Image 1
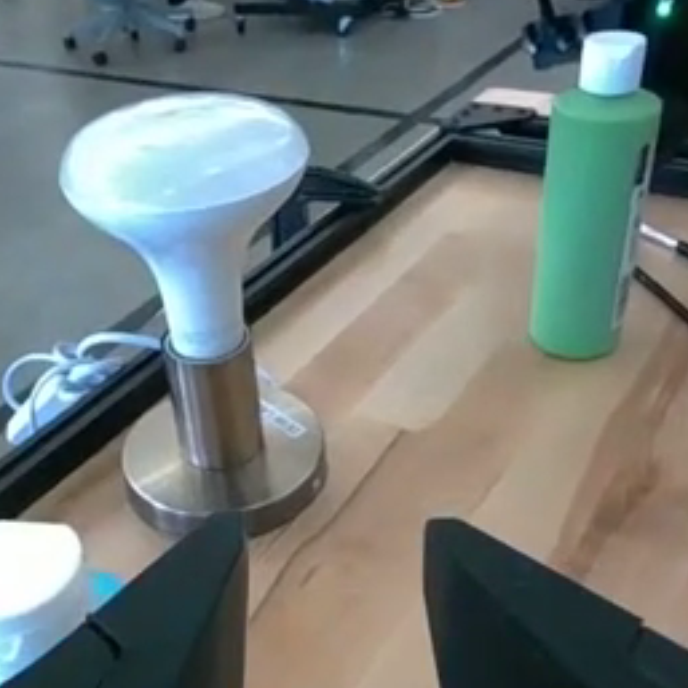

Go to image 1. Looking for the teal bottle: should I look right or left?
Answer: right
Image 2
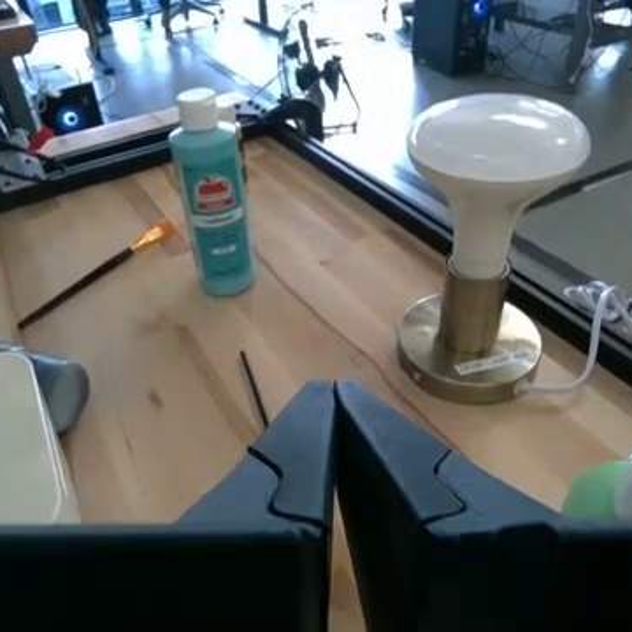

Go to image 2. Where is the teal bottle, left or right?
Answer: left
